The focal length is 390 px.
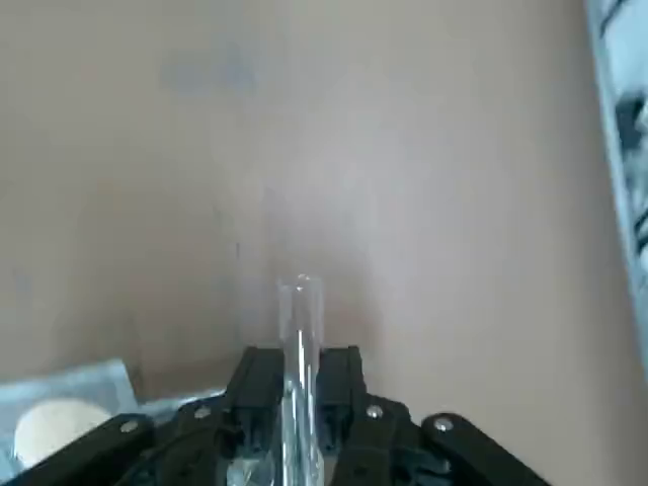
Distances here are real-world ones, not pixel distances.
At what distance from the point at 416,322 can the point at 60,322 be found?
0.299m

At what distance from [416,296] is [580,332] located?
0.137m

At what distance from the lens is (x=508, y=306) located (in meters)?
0.319

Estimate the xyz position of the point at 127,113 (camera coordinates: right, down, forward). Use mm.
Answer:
(-174, -116, 337)

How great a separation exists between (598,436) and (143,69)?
0.488 meters

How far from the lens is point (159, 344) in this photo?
0.325 metres

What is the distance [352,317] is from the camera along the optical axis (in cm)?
32.2

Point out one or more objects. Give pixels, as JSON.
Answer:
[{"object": "clear glass tube", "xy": [300, 334]}]

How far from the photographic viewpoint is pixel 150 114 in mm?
337

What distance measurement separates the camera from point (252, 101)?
33.5 centimetres

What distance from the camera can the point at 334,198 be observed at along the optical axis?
328mm

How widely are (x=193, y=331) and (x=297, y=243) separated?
0.113 m

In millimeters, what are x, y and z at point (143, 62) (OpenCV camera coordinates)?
(-161, -162, 340)

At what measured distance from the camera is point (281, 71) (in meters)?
0.336

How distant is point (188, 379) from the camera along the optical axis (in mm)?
322
